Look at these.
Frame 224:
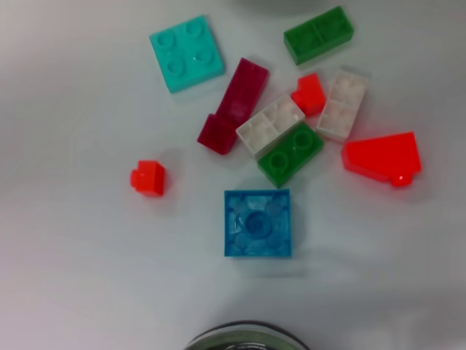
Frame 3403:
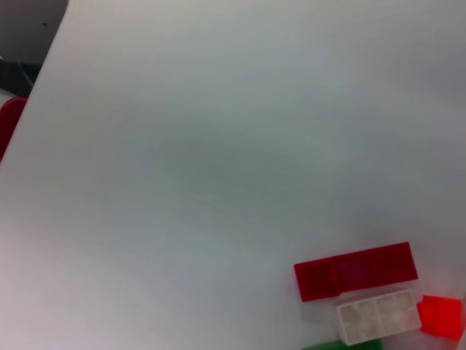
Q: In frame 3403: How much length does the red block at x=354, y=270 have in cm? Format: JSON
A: {"answer_cm": 5.0}
